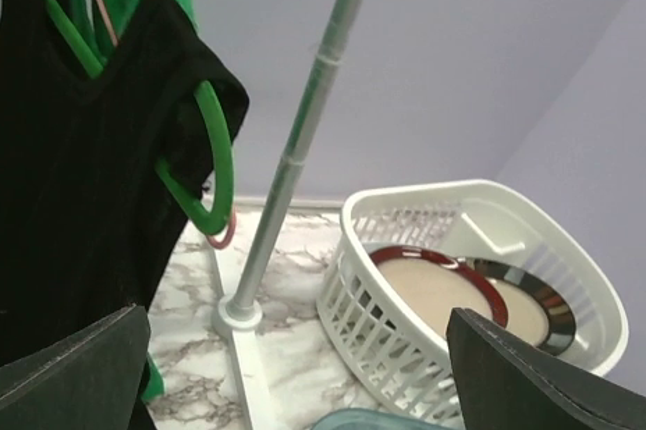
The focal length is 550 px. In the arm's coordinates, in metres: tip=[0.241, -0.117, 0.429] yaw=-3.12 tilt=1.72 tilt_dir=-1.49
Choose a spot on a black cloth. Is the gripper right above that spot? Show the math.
Black cloth: pixel (85, 212)
Going straight down, the gripper lands: below the picture
Error right in the picture ≈ -0.099 m
Error up in the picture ≈ 0.178 m
Picture right, in the arm's axes = (cos(yaw), sin(yaw)) = (cos(-3.12), sin(-3.12)) = (-1.000, -0.022)
Picture up, in the arm's axes = (-sin(yaw), cos(yaw)) = (0.022, -1.000)
Move = error right × picture right + error up × picture up = -0.099 × (-1.000, -0.022) + 0.178 × (0.022, -1.000) = (0.103, -0.176) m
New position = tip + move = (0.241, -0.117) + (0.103, -0.176) = (0.344, -0.293) m
Length of the move = √(0.103² + (-0.176)²) = 0.204 m
Lined up (within 0.02 m)? 0.204 ≥ 0.02, so no
